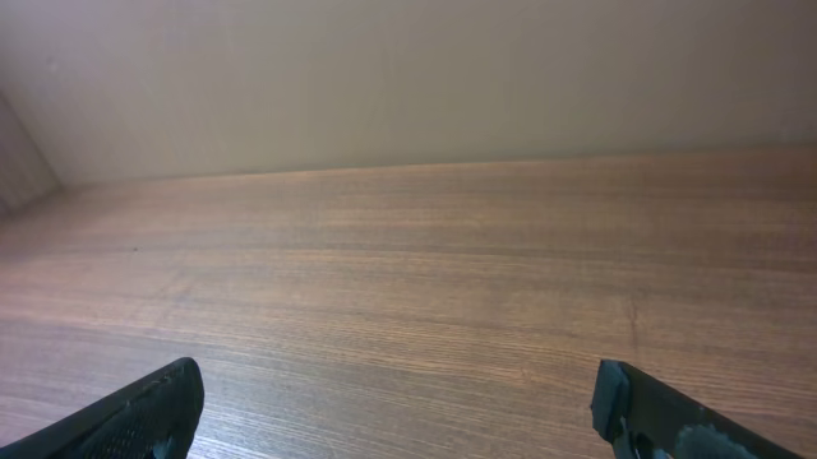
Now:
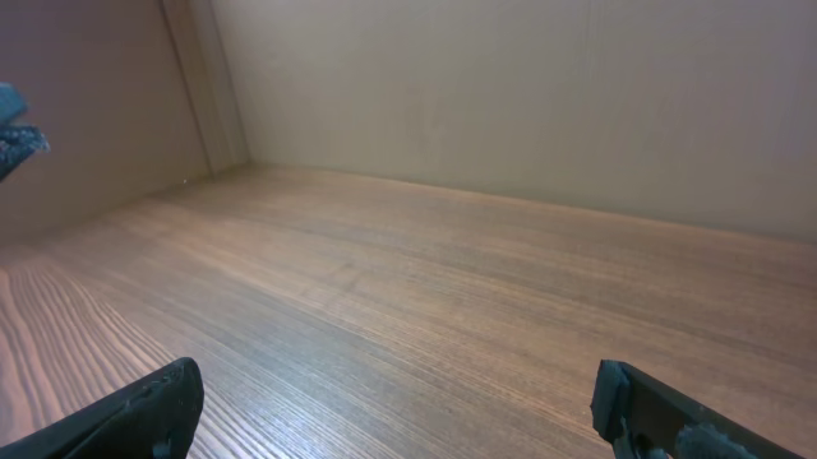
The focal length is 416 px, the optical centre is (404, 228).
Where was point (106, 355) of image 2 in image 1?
out of view
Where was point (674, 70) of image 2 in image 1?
[454, 23]
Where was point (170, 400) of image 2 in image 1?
on the gripper
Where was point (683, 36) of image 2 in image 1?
out of view
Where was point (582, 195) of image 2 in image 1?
[410, 153]
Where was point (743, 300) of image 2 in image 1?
[538, 215]
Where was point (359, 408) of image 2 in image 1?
hidden
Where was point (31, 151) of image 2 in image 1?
out of view
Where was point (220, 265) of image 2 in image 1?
[25, 313]
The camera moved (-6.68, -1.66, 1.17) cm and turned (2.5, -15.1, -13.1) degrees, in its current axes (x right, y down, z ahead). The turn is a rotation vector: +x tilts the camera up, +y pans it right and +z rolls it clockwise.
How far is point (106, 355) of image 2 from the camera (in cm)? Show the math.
In image 1: out of view, so can't triangulate
Depth by eye ≈ 42.3 cm
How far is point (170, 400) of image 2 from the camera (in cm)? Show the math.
In image 1: it moves with the camera, so can't triangulate
Depth by eye ≈ 8.2 cm
